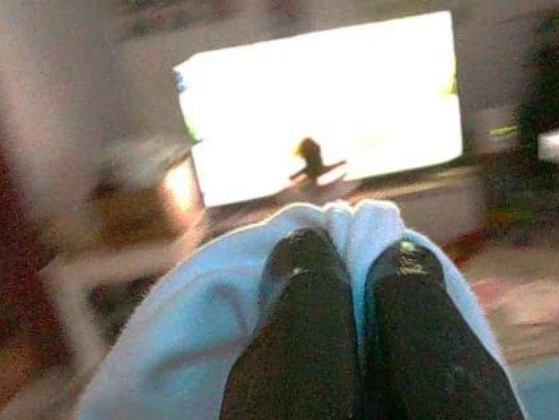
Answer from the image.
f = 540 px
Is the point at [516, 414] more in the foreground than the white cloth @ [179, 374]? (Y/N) Y
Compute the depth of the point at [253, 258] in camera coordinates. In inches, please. About 4.1 in
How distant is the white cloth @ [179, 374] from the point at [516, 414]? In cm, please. About 6.1 cm
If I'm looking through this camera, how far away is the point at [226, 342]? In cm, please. About 9.9 cm
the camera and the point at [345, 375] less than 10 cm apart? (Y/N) Y
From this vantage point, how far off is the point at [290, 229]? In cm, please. About 9.9 cm
